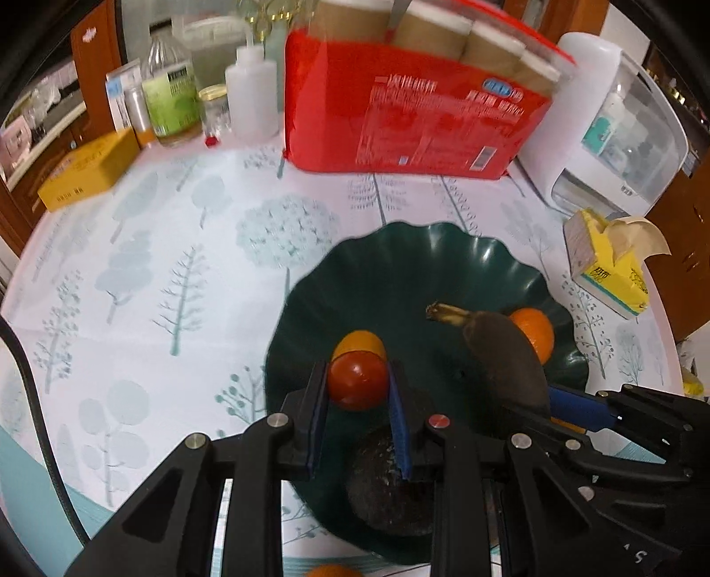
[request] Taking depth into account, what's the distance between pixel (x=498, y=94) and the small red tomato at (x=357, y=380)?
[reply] approx 271 millimeters
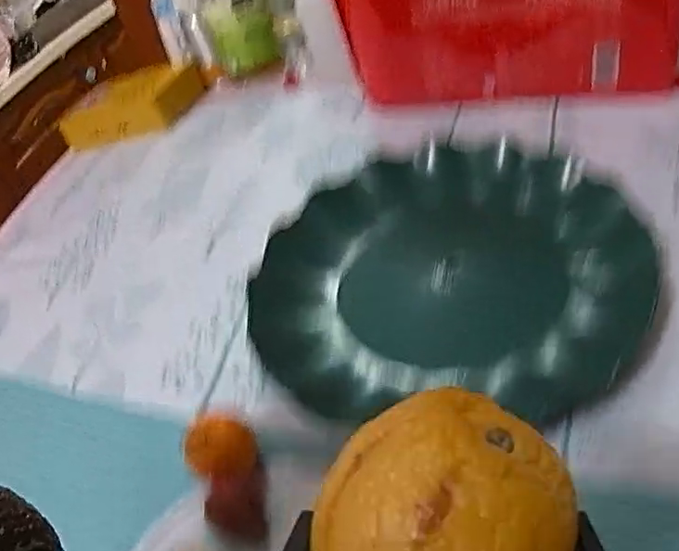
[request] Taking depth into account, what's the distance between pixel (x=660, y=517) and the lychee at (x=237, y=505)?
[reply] approx 197 millimeters
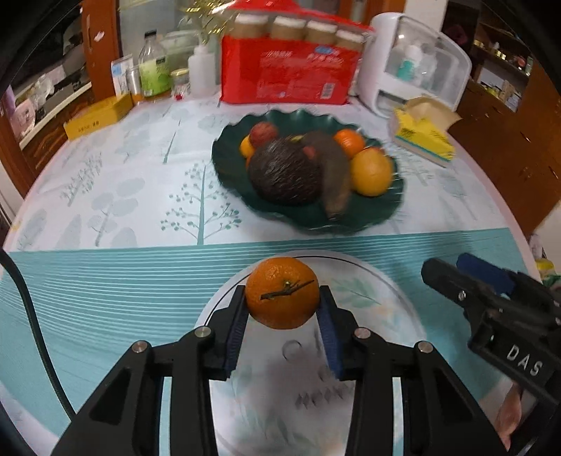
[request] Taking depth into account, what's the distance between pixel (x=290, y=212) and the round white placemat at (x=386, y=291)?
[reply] approx 116 millimeters
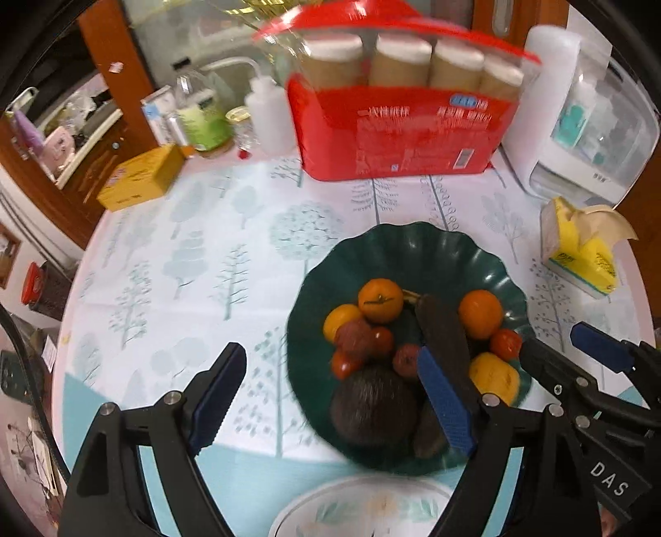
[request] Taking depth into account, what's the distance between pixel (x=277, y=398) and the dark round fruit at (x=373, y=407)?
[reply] approx 101 millimeters
